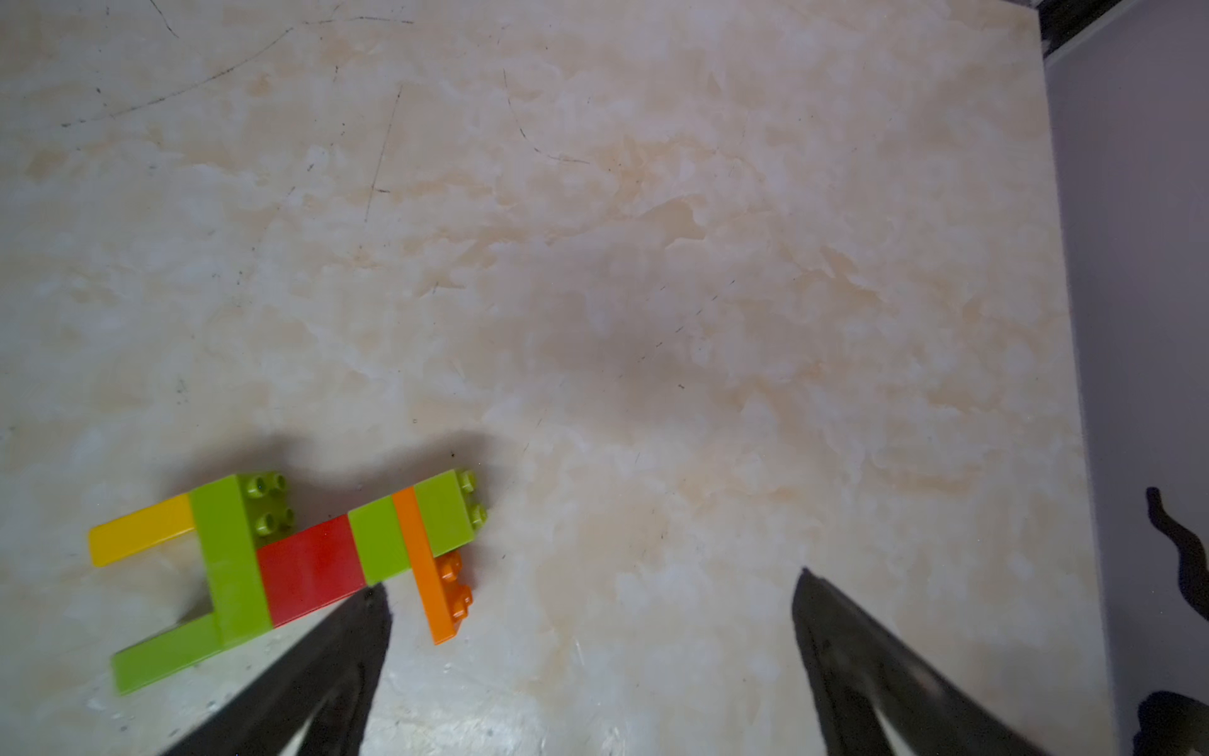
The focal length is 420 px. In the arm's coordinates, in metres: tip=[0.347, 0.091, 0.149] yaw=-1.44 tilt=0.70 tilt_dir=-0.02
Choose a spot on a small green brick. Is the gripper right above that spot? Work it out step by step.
Small green brick: at (170, 652)
Going straight down, the gripper lands at: (559, 526)
Offset right in the image ≈ -0.159 m
Offset up in the image ≈ -0.043 m
Image right, in the arm's axes = (cos(yaw), sin(yaw)) = (cos(-1.44), sin(-1.44)) = (0.130, -0.991)
Image up, in the arm's axes = (-sin(yaw), cos(yaw)) = (0.991, 0.130)
Move = offset right × image right + offset up × image up = -0.159 × (0.130, -0.991) + (-0.043) × (0.991, 0.130) = (-0.063, 0.152) m
Target = tip + move = (0.347, 0.091) + (-0.063, 0.152) = (0.284, 0.243) m
Length of the move = √((-0.063)² + 0.152²) = 0.165 m
Lined up (within 0.02 m)? 0.165 ≥ 0.02, so no
